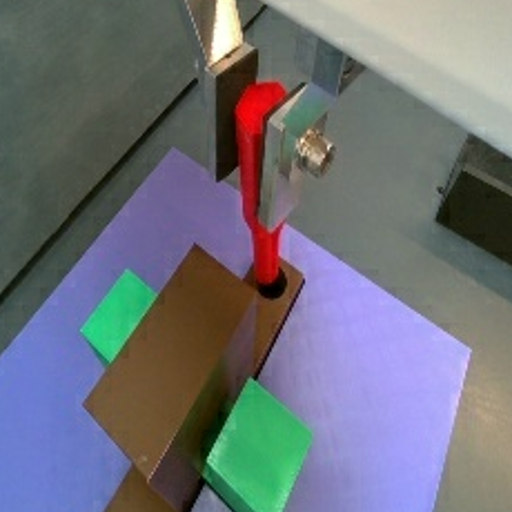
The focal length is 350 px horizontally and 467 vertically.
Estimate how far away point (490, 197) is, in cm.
27.0
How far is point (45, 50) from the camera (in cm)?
30.1
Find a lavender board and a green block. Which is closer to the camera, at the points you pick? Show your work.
Lavender board: pixel (377, 386), depth ≈ 19.5 cm
Green block: pixel (254, 464), depth ≈ 12.7 cm
Compare the depths: 12.7 < 19.5
Closer to the camera: green block
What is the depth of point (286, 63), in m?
0.42
